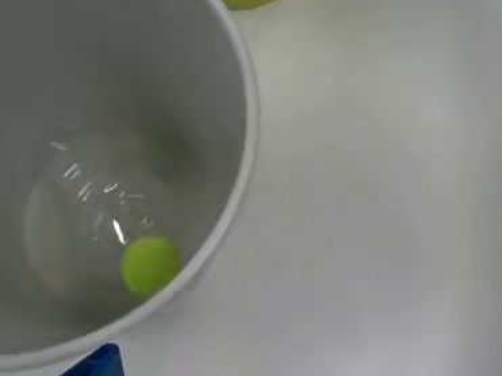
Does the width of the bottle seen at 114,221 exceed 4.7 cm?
Yep.

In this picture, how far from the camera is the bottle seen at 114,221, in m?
Somewhere near 0.438 m.

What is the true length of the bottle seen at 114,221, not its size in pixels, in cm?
close to 13.9 cm

